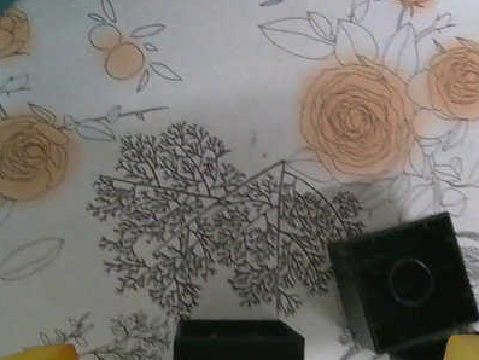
Quick check: the small black cube seen at (402, 280) wider than 8.6 cm?
A. No B. Yes
Answer: A
i need the depth for the small black cube seen at (402, 280)
A. 12.8 cm B. 3.9 cm C. 7.1 cm
Answer: A
